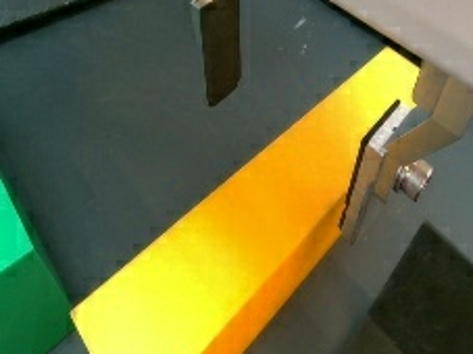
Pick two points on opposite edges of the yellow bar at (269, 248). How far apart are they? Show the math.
Actual size ~ 5.2 cm
Edge pixels: (208, 196), (303, 277)
Apparent size = sqrt((303 - 208)**2 + (277 - 196)**2) = 125 px
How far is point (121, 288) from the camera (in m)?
0.111
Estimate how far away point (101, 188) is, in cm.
17.7
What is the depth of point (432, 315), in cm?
13.4
